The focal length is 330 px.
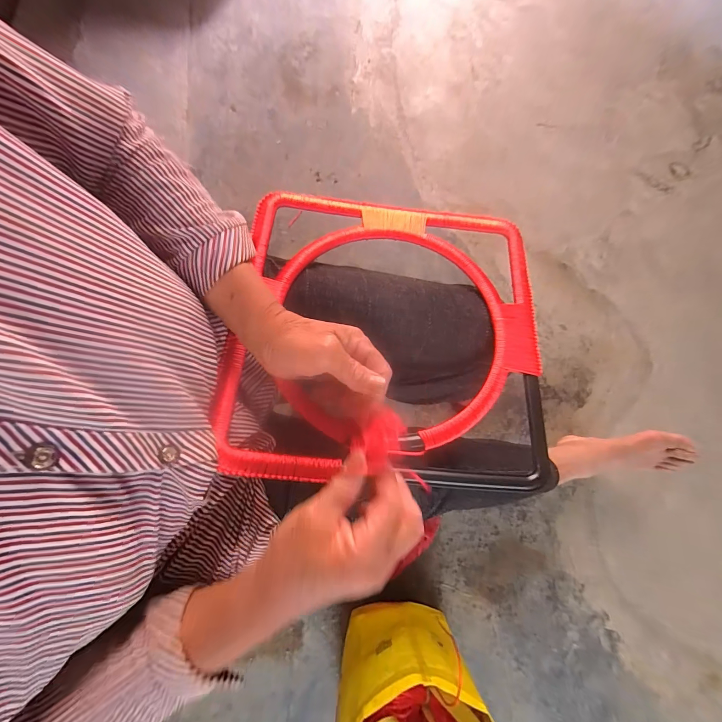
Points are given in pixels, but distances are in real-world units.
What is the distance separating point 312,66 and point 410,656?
4.689 ft

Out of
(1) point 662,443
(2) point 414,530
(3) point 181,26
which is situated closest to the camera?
(2) point 414,530

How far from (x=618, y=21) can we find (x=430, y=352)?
52.71 inches

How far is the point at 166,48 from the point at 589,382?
1439mm

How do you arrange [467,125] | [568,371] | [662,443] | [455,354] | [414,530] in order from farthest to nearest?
[467,125] > [568,371] > [662,443] > [455,354] > [414,530]

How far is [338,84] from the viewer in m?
0.98

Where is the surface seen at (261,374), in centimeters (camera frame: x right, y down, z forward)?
(-10.1, 1.4, 33.6)

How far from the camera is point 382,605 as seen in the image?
645mm

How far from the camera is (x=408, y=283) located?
38.1cm

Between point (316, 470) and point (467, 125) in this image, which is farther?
point (467, 125)

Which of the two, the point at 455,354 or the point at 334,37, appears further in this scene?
the point at 334,37

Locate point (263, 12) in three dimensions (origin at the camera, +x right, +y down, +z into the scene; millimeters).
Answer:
(-301, -1077, 1022)

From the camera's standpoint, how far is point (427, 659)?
1.561ft

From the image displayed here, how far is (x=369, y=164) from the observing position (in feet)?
2.98

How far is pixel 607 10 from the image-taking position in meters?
0.97

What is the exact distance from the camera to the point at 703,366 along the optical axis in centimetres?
77.7

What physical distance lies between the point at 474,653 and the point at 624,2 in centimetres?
177.1

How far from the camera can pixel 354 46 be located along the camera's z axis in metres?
1.00

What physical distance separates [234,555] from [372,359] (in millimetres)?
236

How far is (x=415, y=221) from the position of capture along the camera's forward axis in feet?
1.37

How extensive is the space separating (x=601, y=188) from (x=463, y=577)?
1054 millimetres

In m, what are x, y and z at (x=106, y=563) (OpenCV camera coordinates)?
(-0.192, 0.153, 0.250)

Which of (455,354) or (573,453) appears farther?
(573,453)
